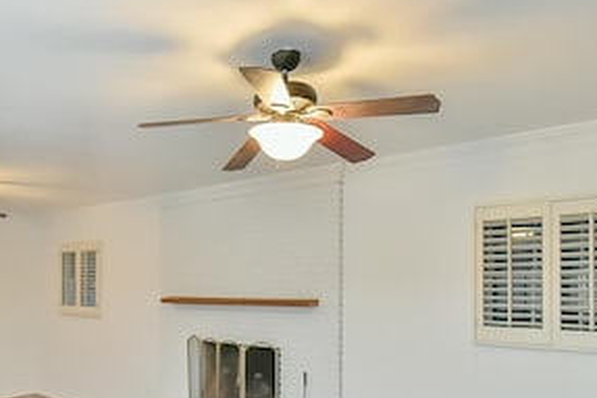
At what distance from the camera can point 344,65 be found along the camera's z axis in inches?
101

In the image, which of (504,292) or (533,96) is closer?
(533,96)

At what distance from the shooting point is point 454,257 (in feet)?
13.1

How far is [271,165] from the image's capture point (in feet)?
15.4

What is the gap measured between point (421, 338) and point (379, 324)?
0.33m

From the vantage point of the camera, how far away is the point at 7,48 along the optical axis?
2236 millimetres

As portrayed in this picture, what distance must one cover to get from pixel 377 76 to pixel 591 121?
1.57 m

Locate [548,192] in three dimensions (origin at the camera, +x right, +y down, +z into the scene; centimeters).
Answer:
(150, -1, 371)

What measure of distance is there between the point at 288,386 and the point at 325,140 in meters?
2.80

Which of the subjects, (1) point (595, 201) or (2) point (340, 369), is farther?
(2) point (340, 369)

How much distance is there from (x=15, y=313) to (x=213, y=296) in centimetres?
330

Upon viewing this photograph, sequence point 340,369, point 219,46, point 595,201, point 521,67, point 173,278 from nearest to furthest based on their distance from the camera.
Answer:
point 219,46, point 521,67, point 595,201, point 340,369, point 173,278

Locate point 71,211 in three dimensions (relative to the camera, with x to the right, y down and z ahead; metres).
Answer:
(-2.86, 0.17, 6.77)

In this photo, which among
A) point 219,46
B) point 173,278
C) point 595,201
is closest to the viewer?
point 219,46

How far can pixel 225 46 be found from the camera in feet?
7.51

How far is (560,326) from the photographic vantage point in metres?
3.55

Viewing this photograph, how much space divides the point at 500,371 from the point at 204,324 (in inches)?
107

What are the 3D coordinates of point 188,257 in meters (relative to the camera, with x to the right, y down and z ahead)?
(-1.14, 0.60, 5.56)

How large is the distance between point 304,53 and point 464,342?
2.42 metres

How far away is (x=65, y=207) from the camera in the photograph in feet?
21.5

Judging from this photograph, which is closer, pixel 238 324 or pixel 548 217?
pixel 548 217

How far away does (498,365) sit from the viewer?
3.74 m

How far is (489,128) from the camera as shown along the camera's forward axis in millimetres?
3649
